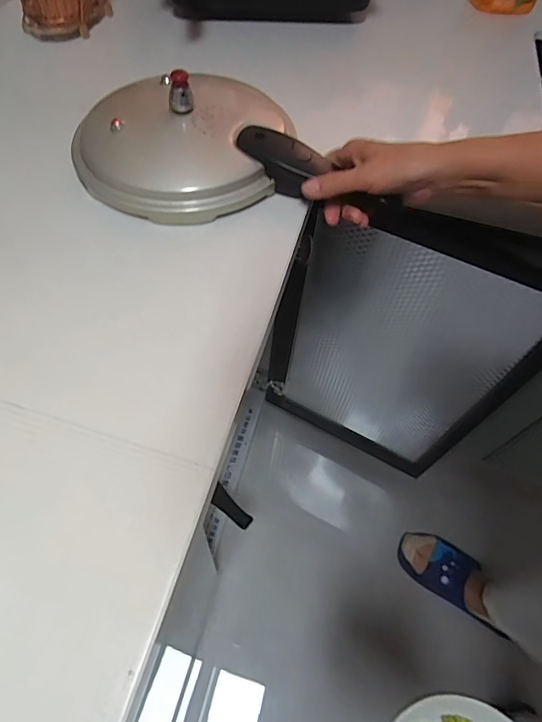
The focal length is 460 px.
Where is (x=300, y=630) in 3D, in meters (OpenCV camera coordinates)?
(0.058, 0.527, 1.052)

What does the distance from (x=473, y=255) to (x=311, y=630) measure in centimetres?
85.8

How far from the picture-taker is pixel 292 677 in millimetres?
1014

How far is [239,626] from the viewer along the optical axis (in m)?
1.02

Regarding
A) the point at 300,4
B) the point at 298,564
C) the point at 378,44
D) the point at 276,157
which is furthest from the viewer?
the point at 298,564

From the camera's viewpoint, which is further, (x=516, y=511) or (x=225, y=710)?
(x=516, y=511)

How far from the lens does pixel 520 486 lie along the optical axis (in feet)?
3.73

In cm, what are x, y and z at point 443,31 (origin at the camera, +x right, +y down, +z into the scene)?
(31.7, -60.5, 74.6)

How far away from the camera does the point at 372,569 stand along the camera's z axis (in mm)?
1134

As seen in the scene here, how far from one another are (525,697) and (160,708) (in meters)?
0.66

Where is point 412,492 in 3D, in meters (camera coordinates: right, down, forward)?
(0.338, 0.295, 1.186)

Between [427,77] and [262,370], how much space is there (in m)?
0.72

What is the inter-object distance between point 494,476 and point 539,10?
97.6 cm

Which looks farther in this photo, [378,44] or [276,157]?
[378,44]

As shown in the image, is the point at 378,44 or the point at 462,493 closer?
the point at 378,44

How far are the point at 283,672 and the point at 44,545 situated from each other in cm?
61.7

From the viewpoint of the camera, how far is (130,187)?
41.8 cm

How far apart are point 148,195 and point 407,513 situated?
1.02 metres

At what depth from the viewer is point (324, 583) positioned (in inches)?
43.44

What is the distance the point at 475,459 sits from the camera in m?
1.15

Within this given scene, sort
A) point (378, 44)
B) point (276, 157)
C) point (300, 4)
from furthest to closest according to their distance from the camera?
point (378, 44), point (300, 4), point (276, 157)

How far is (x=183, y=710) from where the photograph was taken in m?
0.93

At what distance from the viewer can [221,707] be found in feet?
3.16
